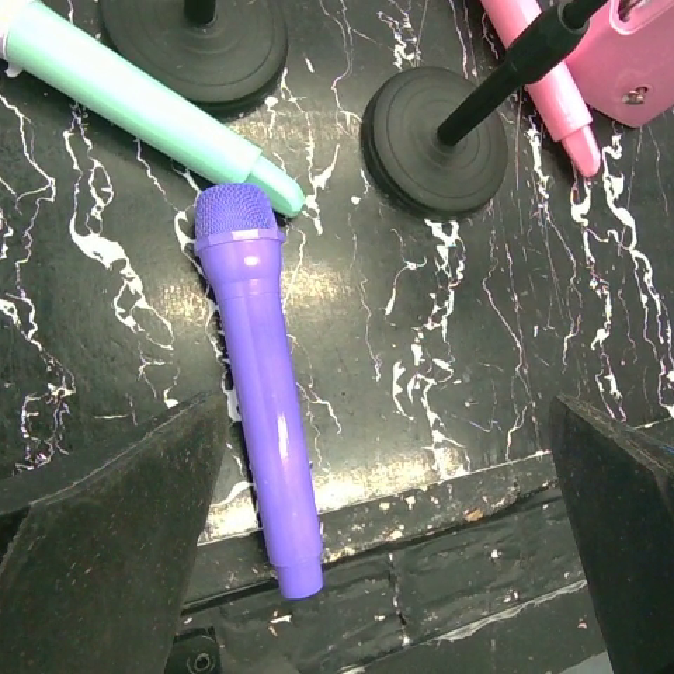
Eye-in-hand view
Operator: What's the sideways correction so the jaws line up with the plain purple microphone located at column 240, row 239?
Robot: left: 80 millimeters
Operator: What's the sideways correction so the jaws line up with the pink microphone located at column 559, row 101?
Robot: right: 124 millimeters
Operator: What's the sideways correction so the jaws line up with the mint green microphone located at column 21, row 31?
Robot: left: 185 millimeters
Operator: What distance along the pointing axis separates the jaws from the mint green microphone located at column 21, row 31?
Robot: 211 millimeters
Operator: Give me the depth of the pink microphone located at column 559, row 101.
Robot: 408 millimeters
